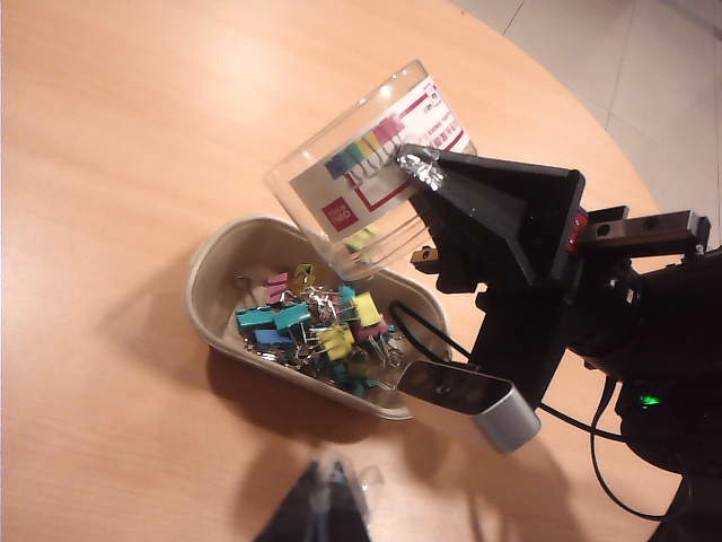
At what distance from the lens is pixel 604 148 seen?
27.29 inches

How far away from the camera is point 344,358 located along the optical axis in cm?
36.7

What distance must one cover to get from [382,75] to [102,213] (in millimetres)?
362

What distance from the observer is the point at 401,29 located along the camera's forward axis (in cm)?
67.4

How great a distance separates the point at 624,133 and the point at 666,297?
2.298 m

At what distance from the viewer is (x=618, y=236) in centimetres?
21.0

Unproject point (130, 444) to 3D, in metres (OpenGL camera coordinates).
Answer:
(-0.148, -0.106, -0.318)

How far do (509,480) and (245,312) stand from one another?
0.236 meters

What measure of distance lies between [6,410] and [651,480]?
485 mm

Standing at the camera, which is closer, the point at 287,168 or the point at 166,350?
the point at 287,168

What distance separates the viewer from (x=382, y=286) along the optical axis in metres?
0.399

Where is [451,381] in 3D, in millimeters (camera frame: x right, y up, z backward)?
(38, -51, -239)

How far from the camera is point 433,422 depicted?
0.789ft

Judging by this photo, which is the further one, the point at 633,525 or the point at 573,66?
the point at 573,66

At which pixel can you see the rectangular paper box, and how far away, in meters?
(209, 265), 0.356 meters

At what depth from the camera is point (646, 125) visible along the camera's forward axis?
7.708 ft

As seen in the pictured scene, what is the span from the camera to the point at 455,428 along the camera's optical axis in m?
0.225

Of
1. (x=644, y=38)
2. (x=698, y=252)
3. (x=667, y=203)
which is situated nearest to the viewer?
(x=698, y=252)
